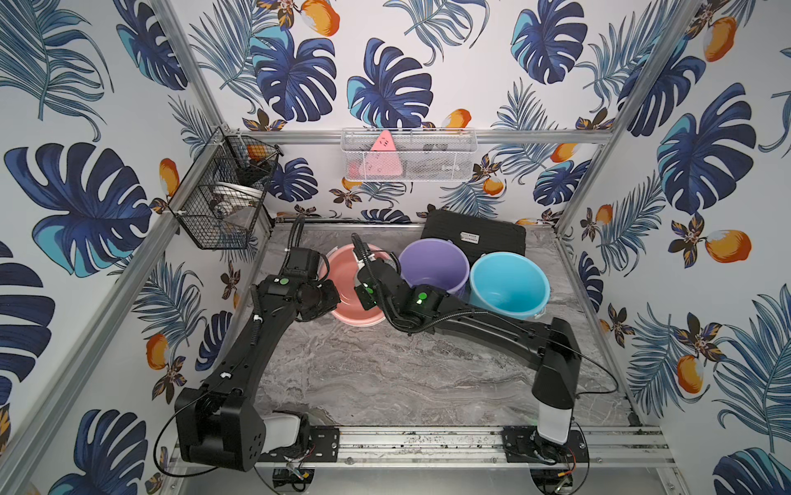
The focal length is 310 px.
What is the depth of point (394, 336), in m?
0.948
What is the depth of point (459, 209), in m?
1.213
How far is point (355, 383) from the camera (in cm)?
85.9
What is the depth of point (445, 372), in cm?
88.0
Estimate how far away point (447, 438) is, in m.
0.775
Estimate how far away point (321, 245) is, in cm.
118.1
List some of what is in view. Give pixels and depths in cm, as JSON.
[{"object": "aluminium front rail", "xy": [360, 447], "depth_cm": 76.7}]
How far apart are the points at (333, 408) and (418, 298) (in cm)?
46.5
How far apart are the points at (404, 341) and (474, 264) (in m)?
0.314
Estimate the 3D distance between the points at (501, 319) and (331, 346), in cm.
58.6
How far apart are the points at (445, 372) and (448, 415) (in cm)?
11.2
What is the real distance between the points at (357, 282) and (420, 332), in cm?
15.0
